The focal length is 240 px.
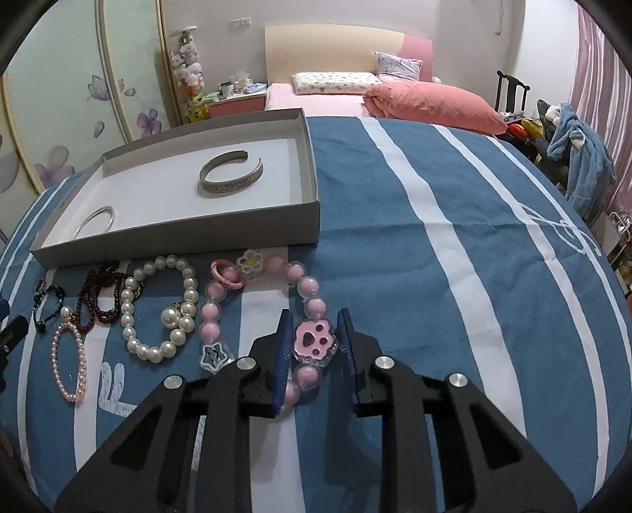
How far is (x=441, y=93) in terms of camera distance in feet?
2.878

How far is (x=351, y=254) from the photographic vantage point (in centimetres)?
15.8

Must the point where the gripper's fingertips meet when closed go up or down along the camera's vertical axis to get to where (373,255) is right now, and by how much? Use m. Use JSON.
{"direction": "up", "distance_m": 0.037}

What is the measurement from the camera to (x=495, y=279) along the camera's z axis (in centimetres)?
14.2

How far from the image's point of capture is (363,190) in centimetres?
20.3

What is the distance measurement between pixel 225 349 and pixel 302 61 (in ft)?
7.123

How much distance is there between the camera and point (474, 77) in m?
1.597

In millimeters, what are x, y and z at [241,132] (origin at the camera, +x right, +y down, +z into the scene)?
(-95, -158, 273)

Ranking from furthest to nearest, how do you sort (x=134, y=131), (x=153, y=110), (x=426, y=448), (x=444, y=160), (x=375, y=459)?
(x=153, y=110), (x=134, y=131), (x=444, y=160), (x=375, y=459), (x=426, y=448)

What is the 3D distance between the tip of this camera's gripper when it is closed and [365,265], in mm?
48

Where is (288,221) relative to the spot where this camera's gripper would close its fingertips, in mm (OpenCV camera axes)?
(-17, -57, 14)

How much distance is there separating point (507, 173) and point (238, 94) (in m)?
1.912

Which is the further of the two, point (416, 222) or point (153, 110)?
point (153, 110)

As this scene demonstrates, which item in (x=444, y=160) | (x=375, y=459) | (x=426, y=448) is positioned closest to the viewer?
(x=426, y=448)

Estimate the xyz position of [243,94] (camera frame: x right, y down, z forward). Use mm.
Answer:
(-557, -1236, 1513)

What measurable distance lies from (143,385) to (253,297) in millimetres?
89

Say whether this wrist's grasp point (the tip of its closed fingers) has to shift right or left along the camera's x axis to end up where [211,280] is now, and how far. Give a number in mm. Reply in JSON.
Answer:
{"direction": "left", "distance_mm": 64}

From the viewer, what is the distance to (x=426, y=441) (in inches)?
1.66

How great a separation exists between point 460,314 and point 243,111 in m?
1.969

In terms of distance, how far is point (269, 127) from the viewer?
274 millimetres

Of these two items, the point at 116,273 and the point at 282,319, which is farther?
the point at 116,273

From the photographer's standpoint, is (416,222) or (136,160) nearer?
(416,222)

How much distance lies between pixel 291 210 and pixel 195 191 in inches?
5.03

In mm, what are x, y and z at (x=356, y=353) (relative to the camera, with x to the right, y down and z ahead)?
(15, 37, 86)

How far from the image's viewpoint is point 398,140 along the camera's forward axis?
0.280 meters

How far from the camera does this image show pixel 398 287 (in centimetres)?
14.2

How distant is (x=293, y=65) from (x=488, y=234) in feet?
6.891
